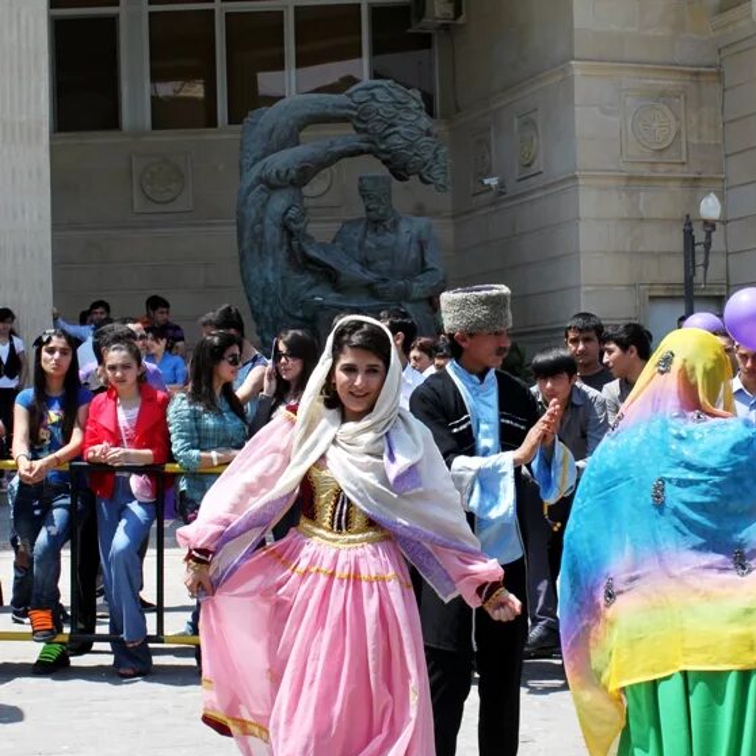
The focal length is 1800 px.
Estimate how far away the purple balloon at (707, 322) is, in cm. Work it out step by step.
Opposite edges: (682, 322), (726, 332)
Actual size ≈ 21.2 cm
Size in the image = √((726 - 682)² + (332 - 322)²) = 45 px
Distance from the camera = focal length × actual size / size in the image = 1800 × 21.2 / 45 = 848.0 cm
